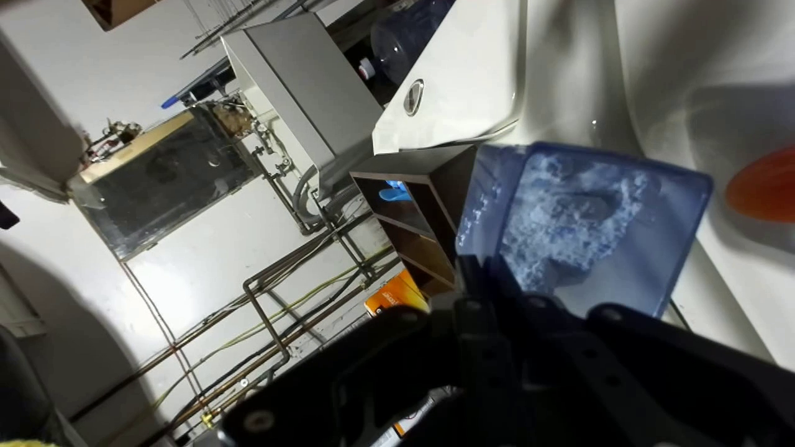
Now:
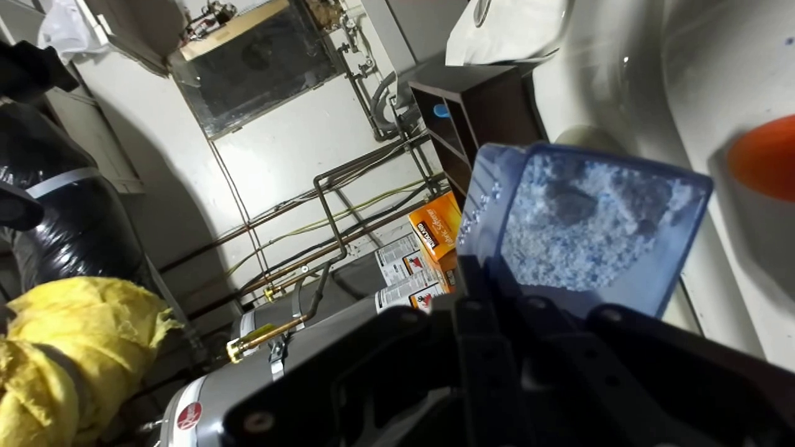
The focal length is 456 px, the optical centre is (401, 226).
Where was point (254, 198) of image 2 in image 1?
[177, 315]
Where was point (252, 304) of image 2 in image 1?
[187, 436]
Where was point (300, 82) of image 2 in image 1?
[213, 190]
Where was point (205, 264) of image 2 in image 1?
[127, 401]
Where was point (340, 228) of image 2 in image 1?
[278, 330]
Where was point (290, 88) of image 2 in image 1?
[207, 196]
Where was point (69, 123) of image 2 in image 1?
out of view
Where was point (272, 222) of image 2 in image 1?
[201, 338]
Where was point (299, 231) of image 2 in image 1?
[233, 343]
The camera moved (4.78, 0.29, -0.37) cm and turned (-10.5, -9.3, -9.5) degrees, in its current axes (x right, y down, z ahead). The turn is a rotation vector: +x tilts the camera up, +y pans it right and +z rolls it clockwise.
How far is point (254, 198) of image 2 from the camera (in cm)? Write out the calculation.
Match in image 1: (177, 315)
Lens distortion: small
Without the rotation = (177, 315) rotated by (10.5, 9.3, 9.5) degrees = (261, 198)
Disparity in x = 261 - 254 = 7 px, too small to triangulate
Depth ≈ 282.7 cm
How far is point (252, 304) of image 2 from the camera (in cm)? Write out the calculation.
Match in image 1: (187, 436)
Lens distortion: small
Without the rotation = (187, 436) rotated by (10.5, 9.3, 9.5) degrees = (259, 305)
Disparity in x = 259 - 252 = 7 px, too small to triangulate
Depth ≈ 283.1 cm
